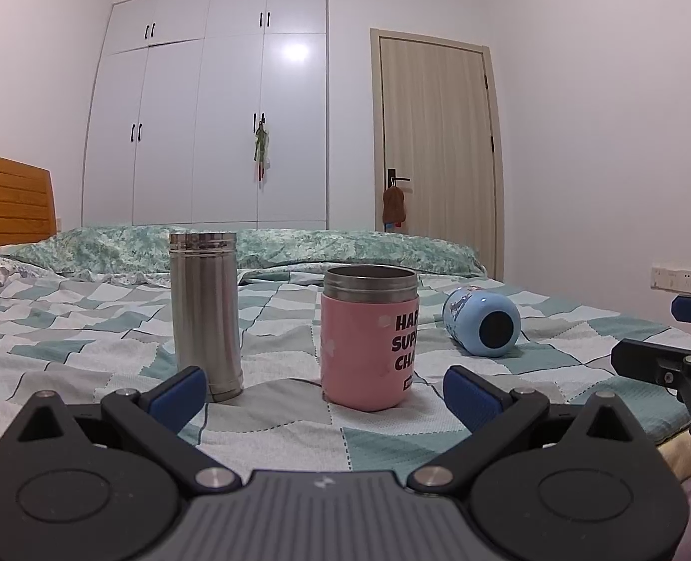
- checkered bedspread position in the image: (78, 344)
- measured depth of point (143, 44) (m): 1.97
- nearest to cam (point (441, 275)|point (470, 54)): point (441, 275)
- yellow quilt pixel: not found
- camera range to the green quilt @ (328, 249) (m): 1.11
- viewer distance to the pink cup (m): 0.27
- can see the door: yes
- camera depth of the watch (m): no watch in this image
